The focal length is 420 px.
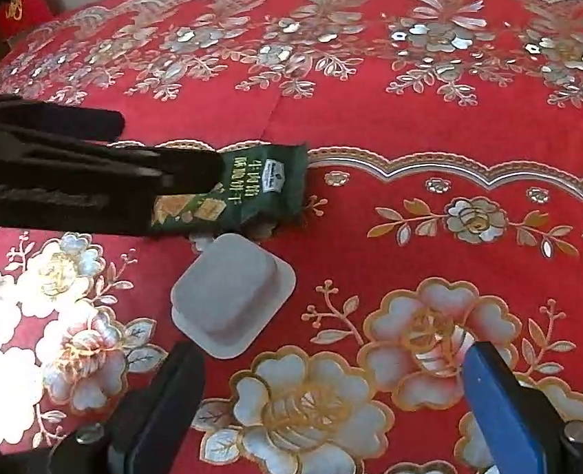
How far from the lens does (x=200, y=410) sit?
0.520 feet

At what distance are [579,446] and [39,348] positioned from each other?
229 mm

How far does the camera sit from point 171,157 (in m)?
0.15

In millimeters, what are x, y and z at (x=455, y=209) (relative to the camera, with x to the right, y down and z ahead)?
(77, -13, 188)

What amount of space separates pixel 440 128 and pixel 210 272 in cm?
14.6

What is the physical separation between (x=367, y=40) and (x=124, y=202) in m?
0.24

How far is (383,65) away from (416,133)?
0.07m

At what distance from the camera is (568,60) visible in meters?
0.24

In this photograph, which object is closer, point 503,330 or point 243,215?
point 503,330

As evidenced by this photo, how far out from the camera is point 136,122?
28.2cm

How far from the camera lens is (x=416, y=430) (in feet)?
0.45

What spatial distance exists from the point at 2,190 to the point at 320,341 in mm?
127

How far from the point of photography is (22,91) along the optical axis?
1.246ft

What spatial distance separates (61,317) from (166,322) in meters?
0.07

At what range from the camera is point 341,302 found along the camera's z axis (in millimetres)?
175

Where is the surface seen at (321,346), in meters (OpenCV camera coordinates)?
(0.011, 0.044, 0.165)

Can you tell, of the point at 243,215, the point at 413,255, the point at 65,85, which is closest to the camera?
the point at 413,255

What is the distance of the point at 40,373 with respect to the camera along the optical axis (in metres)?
0.18

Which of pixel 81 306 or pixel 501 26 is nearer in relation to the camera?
pixel 81 306

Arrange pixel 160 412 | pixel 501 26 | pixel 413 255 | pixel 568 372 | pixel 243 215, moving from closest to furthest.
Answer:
pixel 160 412, pixel 568 372, pixel 413 255, pixel 243 215, pixel 501 26

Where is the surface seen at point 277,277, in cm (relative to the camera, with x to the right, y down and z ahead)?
(-0.6, 1.7, 17.5)

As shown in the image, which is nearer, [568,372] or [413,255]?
[568,372]

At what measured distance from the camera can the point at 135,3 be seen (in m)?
0.45
